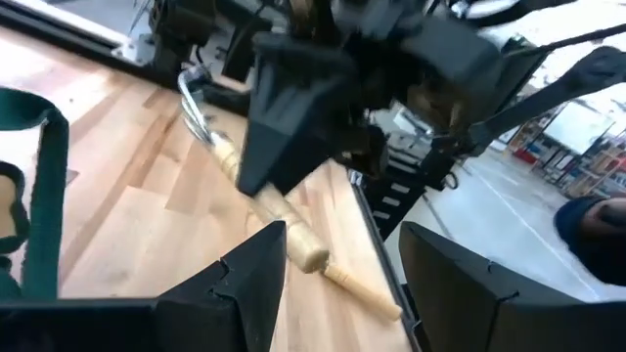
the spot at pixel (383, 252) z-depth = 45.1 centimeters
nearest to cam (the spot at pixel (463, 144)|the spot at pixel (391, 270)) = the spot at pixel (391, 270)
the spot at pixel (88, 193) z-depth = 30.3 centimeters
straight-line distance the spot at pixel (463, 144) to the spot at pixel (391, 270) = 38.6 centimeters
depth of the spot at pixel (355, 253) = 41.9 centimeters
